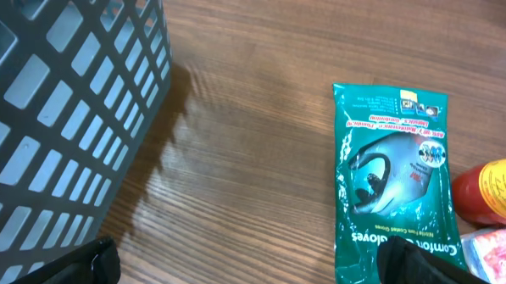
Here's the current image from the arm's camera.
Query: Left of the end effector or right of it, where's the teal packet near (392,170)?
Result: Right.
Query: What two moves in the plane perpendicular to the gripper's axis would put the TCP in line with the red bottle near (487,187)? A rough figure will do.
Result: 23cm right, then 7cm down.
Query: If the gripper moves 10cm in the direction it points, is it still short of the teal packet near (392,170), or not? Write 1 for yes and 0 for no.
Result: 1
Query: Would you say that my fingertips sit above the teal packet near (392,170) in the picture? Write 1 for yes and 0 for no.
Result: 0.
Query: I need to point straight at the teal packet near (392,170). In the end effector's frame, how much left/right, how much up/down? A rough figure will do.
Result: 15cm right, then 8cm down.
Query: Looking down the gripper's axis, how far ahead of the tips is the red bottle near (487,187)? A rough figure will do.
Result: 15cm.
